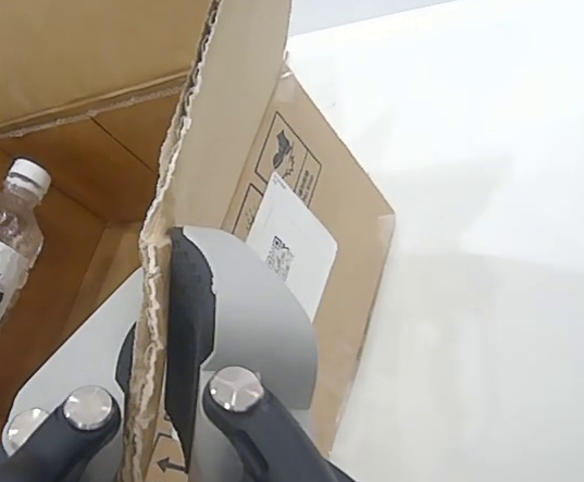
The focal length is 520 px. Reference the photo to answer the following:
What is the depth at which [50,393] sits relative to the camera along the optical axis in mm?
82

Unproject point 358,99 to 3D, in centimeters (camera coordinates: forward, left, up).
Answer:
(44.3, -4.9, 11.3)

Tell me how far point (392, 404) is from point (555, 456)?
0.084 m

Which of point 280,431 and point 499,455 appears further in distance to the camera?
point 499,455

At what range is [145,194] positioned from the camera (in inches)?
15.68

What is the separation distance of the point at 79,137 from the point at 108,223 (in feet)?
0.432

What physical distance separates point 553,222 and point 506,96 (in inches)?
3.95

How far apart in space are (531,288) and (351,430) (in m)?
0.129

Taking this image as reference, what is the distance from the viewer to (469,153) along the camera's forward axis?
374 mm

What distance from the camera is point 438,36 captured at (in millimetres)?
432

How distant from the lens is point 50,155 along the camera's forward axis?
37.4cm

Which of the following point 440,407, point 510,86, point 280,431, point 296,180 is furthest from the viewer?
point 510,86

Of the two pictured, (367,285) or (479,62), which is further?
(479,62)

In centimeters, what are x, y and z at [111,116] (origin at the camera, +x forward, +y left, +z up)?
(31.3, 11.2, 7.8)

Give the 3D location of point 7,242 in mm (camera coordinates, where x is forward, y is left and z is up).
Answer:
(306, 182, 1)

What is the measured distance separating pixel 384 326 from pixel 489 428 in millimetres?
83

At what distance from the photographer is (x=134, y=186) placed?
392 millimetres

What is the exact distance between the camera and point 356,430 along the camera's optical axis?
1.055ft

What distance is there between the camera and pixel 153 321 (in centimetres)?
10.2

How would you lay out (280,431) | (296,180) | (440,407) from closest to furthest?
(280,431) < (296,180) < (440,407)

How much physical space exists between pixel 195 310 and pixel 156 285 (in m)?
0.011

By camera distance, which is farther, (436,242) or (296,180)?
(436,242)

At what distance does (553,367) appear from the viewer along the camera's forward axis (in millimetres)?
293
